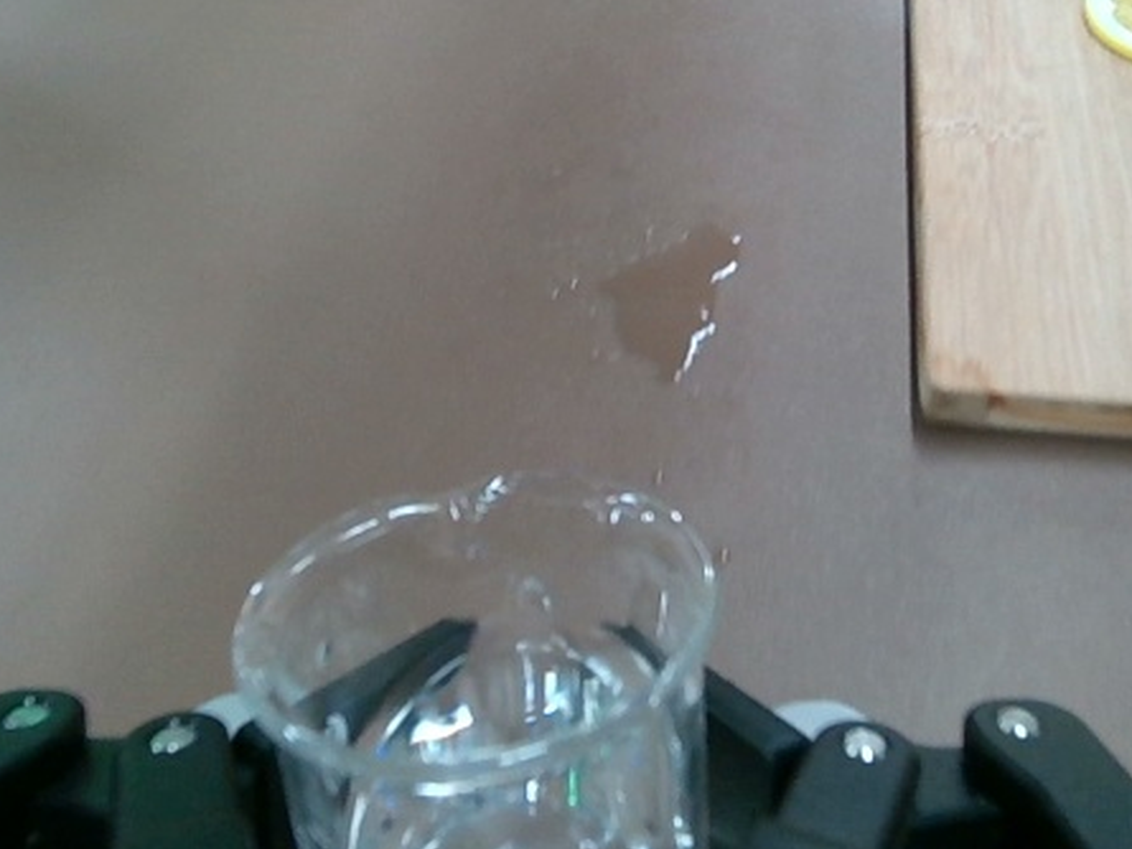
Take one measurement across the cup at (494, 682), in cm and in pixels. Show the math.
Actual size ≈ 5.5 cm
Opposite edges: (237, 682), (703, 682)
Size in pixels = 703 - 237 = 466 px
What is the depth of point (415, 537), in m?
0.186
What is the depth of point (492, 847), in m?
0.105
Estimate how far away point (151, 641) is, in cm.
24.9
